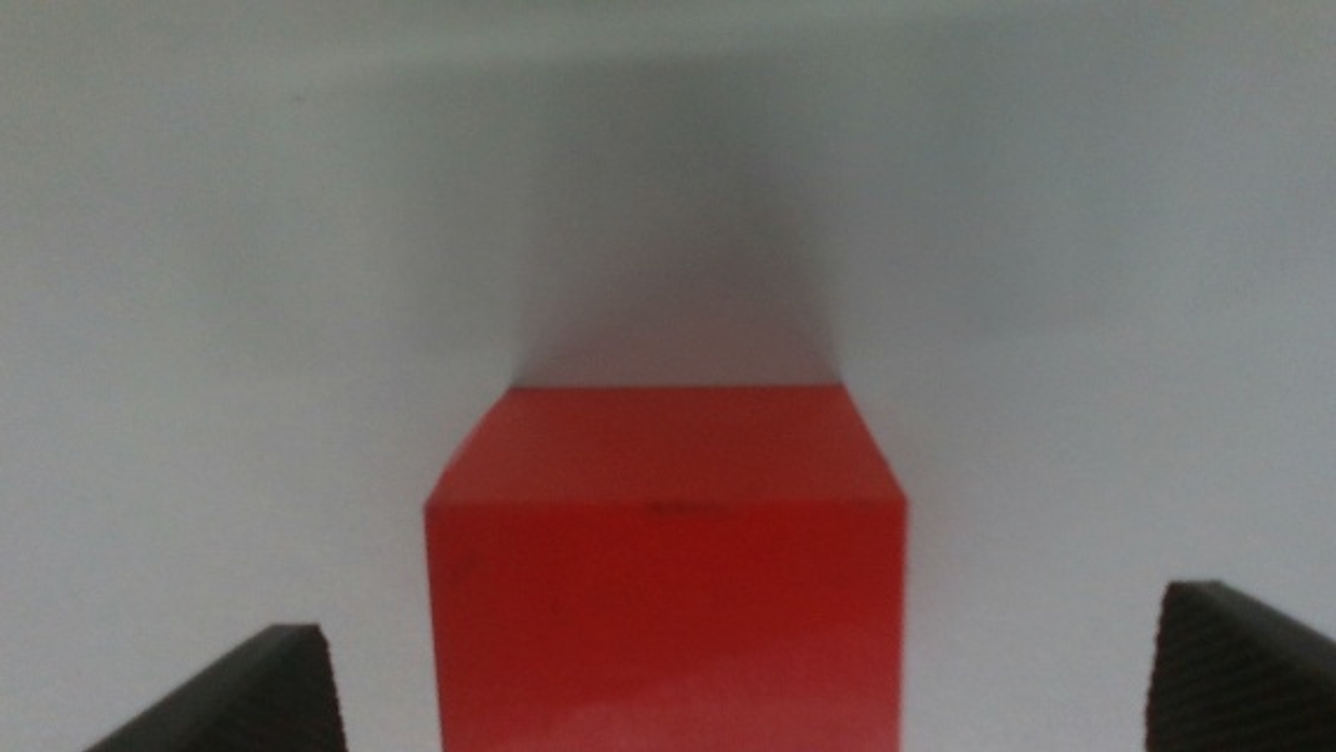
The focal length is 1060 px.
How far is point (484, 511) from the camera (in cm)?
11.3
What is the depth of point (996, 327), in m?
0.155
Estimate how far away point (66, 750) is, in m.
0.173
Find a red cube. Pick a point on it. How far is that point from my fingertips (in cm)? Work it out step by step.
Where the fingertips would meet: at (732, 700), depth ≈ 11.9 cm
Red cube: at (668, 520), depth ≈ 11.3 cm
Forward = object depth - fingertip depth = 11.3 - 11.9 = -0.6 cm
Right of the fingertips ≈ -0.7 cm
Down from the fingertips ≈ -2.1 cm
Straight-line distance = √(forward² + right² + down²) = √((-0.6)² + (-0.7)² + (-2.1)²) = 2.3 cm
